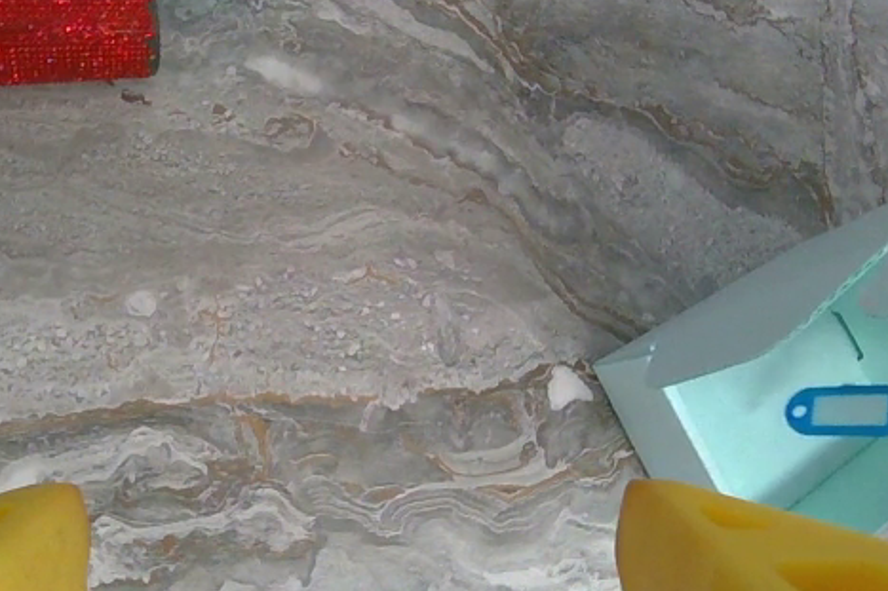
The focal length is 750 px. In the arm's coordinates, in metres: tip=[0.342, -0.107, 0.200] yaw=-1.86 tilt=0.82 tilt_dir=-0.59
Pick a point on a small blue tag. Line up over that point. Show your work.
Small blue tag: pixel (845, 407)
Where the gripper would land: (191, 509)
Gap right in the image ≈ 0.291 m
Gap up in the image ≈ 0.042 m
Image right, in the arm's axes = (cos(yaw), sin(yaw)) = (cos(-1.86), sin(-1.86)) = (-0.285, -0.958)
Image up, in the arm's axes = (-sin(yaw), cos(yaw)) = (0.958, -0.285)
Move = gap right × image right + gap up × image up = 0.291 × (-0.285, -0.958) + 0.042 × (0.958, -0.285) = (-0.043, -0.291) m
New position = tip + move = (0.342, -0.107) + (-0.043, -0.291) = (0.299, -0.398) m
Length of the move = √((-0.043)² + (-0.291)²) = 0.294 m
Lined up before the move (within 0.02 m)? 0.294 ≥ 0.02, so no
